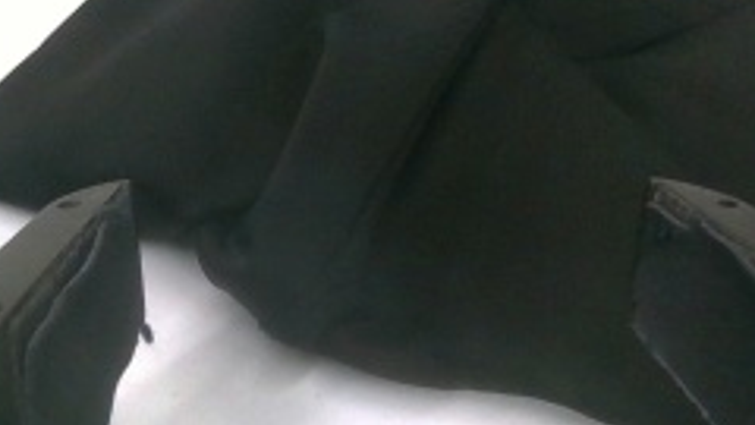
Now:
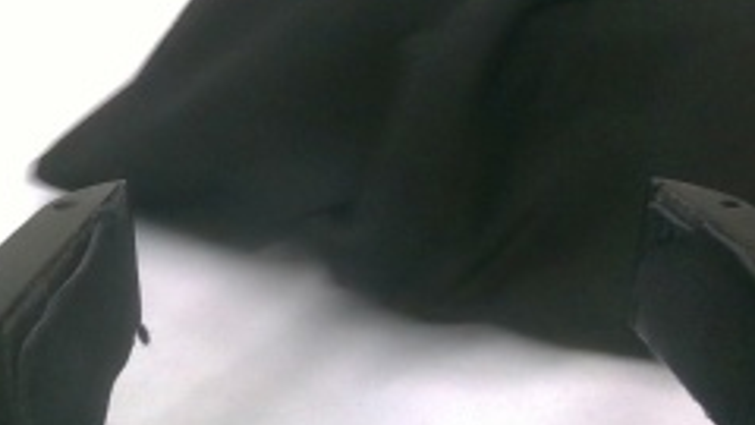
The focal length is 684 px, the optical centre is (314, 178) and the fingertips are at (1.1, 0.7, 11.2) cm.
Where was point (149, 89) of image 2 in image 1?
[54, 69]
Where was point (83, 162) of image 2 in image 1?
out of view
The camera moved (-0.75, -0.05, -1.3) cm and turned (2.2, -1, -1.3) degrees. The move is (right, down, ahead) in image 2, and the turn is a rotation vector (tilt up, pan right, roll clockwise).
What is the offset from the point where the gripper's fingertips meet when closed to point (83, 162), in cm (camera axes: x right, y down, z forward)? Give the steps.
Match in image 1: out of view, so can't triangulate
Estimated depth ~ 16.5 cm
Right of the camera = (x - centre x) * depth / focal length = (83 - 314) * 16.5 / 684 = -5.6 cm
Down from the camera = (y - centre y) * depth / focal length = (162 - 178) * 16.5 / 684 = -0.4 cm
Offset = (right, down, depth) - fingertips = (-5.6, -0.4, 16.5) - (1.1, 0.7, 11.2) = (-6.7, -1.1, 5.3) cm
Would closing now pinch that exact spot? no
